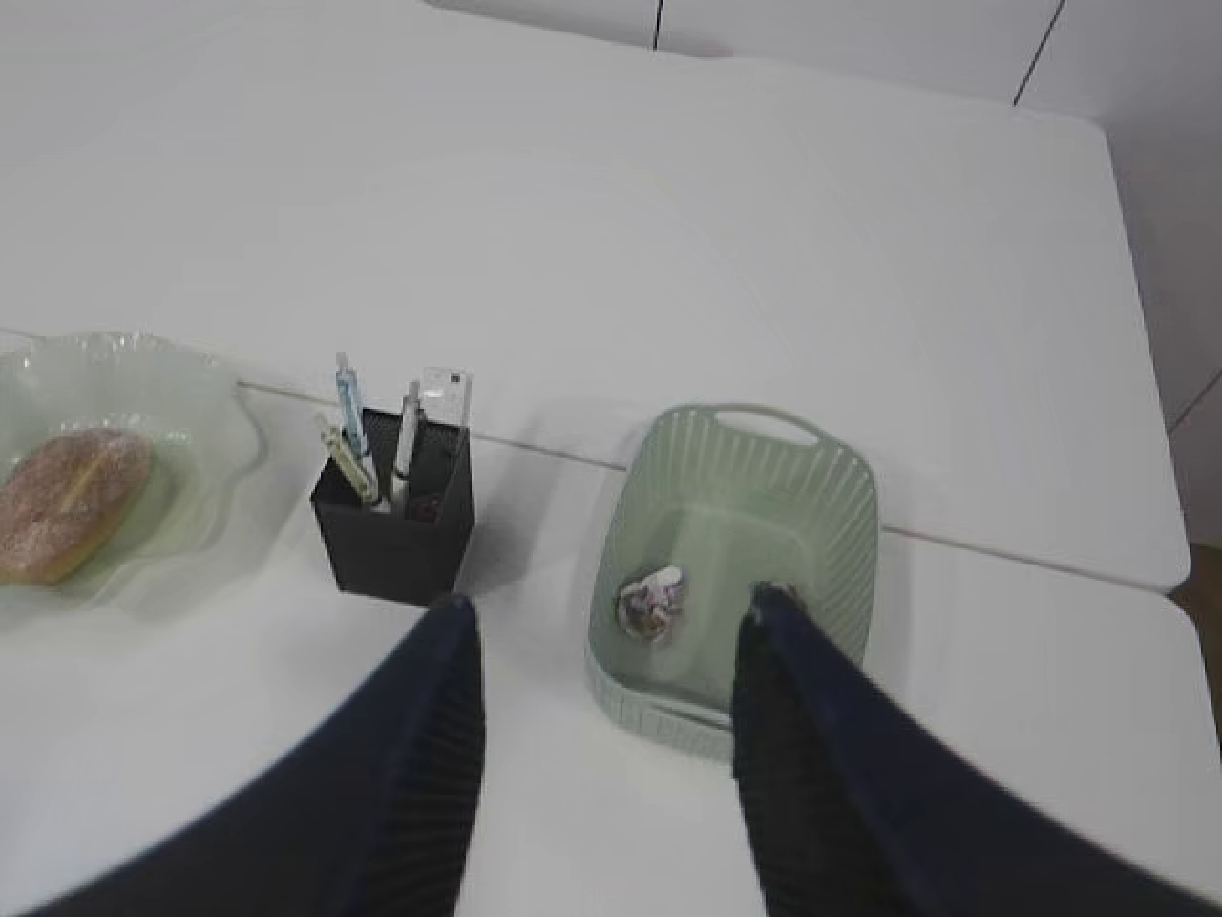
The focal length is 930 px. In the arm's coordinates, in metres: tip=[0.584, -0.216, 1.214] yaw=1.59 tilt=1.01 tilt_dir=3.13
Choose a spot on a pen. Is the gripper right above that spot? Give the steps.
Pen: pixel (340, 453)
Where the gripper would land: below the image
Gap right in the image ≈ -0.123 m
Gap up in the image ≈ 0.235 m
Image right, in the arm's axes = (cos(yaw), sin(yaw)) = (cos(1.59), sin(1.59)) = (-0.019, 1.000)
Image up, in the arm's axes = (-sin(yaw), cos(yaw)) = (-1.000, -0.019)
Move = gap right · image right + gap up · image up = -0.123 · (-0.019, 1.000) + 0.235 · (-1.000, -0.019) = (-0.233, -0.127) m
New position = tip + move = (0.584, -0.216) + (-0.233, -0.127) = (0.351, -0.343) m
Length of the move = √((-0.233)² + (-0.127)²) = 0.265 m
Lined up (within 0.02 m)? 0.265 ≥ 0.02, so no
